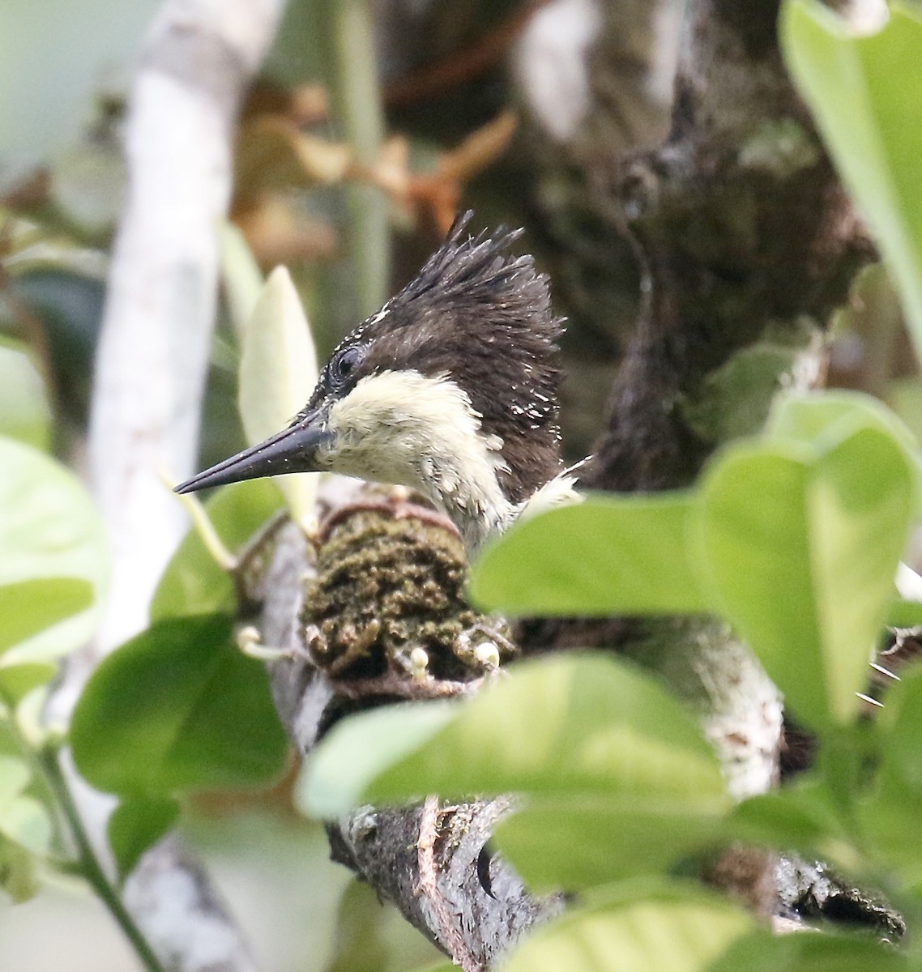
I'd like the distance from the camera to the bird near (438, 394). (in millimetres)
266 mm
